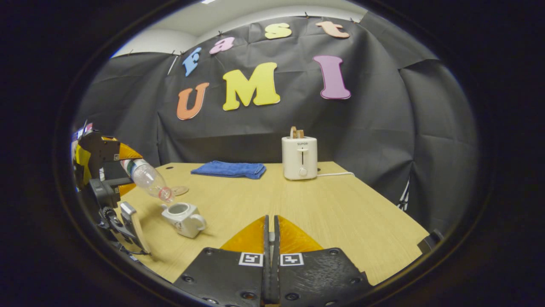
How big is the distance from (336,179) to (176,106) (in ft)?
3.99

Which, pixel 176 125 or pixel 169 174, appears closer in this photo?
pixel 169 174

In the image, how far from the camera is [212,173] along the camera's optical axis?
56.8 cm

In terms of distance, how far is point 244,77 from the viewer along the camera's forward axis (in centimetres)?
68.0

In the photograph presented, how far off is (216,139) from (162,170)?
0.44 meters

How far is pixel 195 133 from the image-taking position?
2.640 ft

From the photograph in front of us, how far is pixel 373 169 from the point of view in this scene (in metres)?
0.56

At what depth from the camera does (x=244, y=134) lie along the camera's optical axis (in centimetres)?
73.6

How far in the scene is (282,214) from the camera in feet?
0.90

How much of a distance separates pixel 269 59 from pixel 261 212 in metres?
0.87

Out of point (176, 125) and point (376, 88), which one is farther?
point (176, 125)

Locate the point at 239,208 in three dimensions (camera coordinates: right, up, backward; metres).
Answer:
(-0.085, -0.141, -0.305)

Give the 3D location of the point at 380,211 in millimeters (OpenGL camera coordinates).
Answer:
(242, -139, -217)

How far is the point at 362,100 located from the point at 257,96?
0.55m

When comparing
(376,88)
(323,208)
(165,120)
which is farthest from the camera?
(165,120)

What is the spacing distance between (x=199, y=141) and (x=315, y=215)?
842 millimetres

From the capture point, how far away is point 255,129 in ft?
2.36

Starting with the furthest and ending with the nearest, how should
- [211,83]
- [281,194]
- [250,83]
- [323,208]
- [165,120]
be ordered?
[165,120]
[211,83]
[250,83]
[281,194]
[323,208]

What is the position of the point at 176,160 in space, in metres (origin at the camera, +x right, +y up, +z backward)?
(-0.791, -0.033, -0.898)

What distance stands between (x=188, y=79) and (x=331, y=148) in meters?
1.22

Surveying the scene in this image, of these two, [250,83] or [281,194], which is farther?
[250,83]

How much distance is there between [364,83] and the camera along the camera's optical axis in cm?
47.8

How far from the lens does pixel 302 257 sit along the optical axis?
0.06 meters
